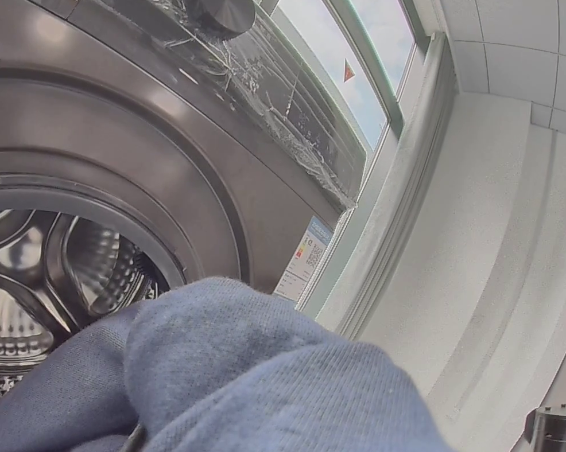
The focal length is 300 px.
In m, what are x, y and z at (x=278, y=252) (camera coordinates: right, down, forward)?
(-0.005, 0.030, 0.342)

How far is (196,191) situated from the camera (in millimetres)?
245

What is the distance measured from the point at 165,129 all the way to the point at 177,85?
34 mm

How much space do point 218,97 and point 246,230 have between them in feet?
0.422

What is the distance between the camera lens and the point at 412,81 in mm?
2156

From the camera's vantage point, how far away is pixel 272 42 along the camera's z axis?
0.845 ft

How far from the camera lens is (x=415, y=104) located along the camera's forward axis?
2.106 meters

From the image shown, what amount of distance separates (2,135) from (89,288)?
1.407ft

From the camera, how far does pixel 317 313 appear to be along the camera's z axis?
6.567 ft

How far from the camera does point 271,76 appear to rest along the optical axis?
0.853ft

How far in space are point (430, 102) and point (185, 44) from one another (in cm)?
227.0

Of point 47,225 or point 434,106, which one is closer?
point 47,225

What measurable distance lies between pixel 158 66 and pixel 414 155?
2.160 m

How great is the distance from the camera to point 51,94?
0.141m

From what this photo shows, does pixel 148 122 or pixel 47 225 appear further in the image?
pixel 47 225

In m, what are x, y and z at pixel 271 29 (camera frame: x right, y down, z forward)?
(0.000, -0.181, 0.257)

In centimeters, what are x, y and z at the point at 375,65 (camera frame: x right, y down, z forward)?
(58.7, -94.2, 173.8)

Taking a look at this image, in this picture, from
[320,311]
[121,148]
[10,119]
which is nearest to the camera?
[10,119]

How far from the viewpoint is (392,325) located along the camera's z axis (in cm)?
225.1

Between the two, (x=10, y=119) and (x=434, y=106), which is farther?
(x=434, y=106)

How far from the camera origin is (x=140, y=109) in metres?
0.187

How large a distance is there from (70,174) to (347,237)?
2071 millimetres

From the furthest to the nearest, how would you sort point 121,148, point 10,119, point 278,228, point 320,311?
1. point 320,311
2. point 278,228
3. point 121,148
4. point 10,119
